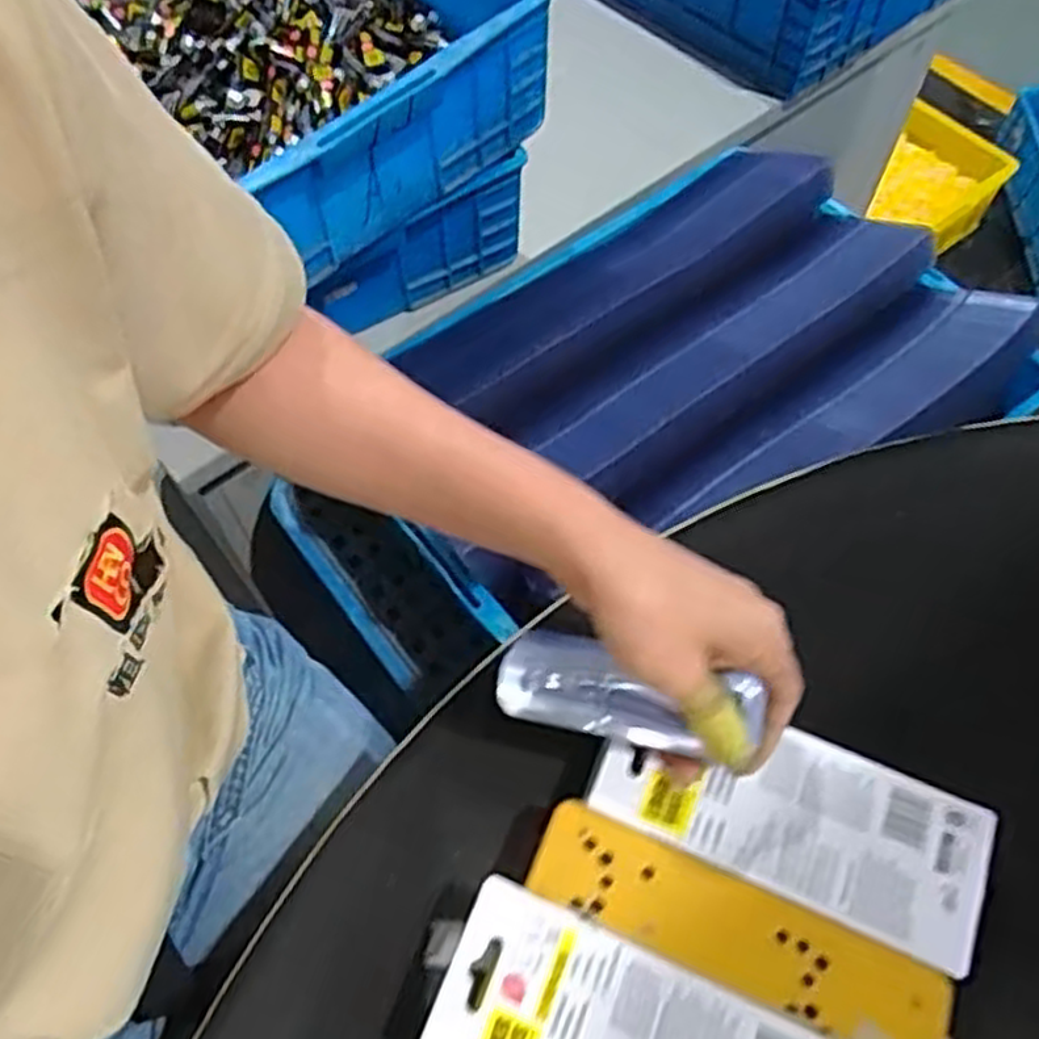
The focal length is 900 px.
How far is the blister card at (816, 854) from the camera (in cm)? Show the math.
Edge pixels: (608, 747), (980, 924)
True size ≈ 17.9 cm
Size in pixels = sqrt((980 - 608)^2 + (924 - 747)^2) = 412 px
Distance = focal length * true size / size in pixels = 900 * 17.9 / 412 = 39.1 cm
